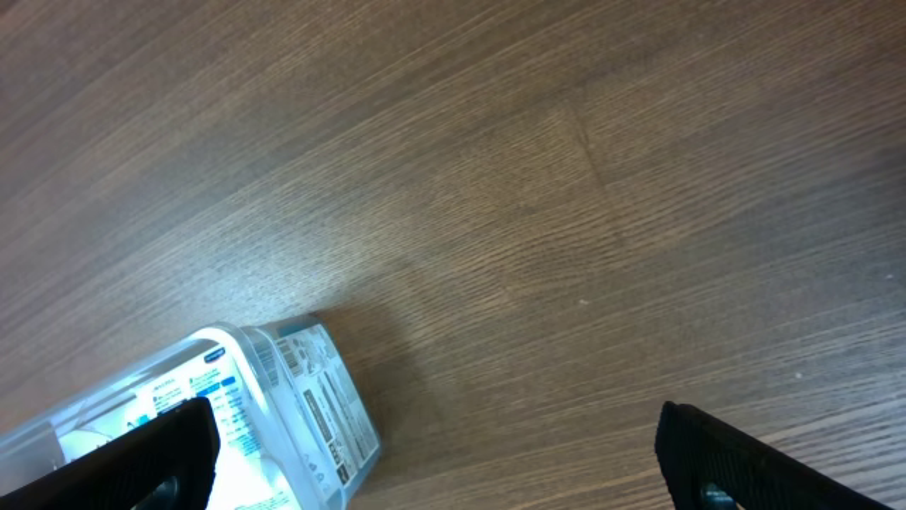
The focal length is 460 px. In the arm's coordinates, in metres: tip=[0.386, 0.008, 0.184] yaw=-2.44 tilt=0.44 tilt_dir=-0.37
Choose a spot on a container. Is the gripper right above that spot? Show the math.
Container: pixel (300, 441)
Where the gripper would land: (520, 297)
Offset right in the image ≈ -0.106 m
Offset up in the image ≈ -0.069 m
Image right, in the arm's axes = (cos(yaw), sin(yaw)) = (cos(-2.44), sin(-2.44)) = (-0.764, -0.645)
Image up, in the arm's axes = (-sin(yaw), cos(yaw)) = (0.645, -0.764)
Move = offset right × image right + offset up × image up = -0.106 × (-0.764, -0.645) + (-0.069) × (0.645, -0.764) = (0.036, 0.121) m
Goal = tip + move = (0.386, 0.008) + (0.036, 0.121) = (0.422, 0.129) m
Length of the move = √(0.036² + 0.121²) = 0.126 m
Lined up (within 0.02 m)? 0.126 ≥ 0.02, so no
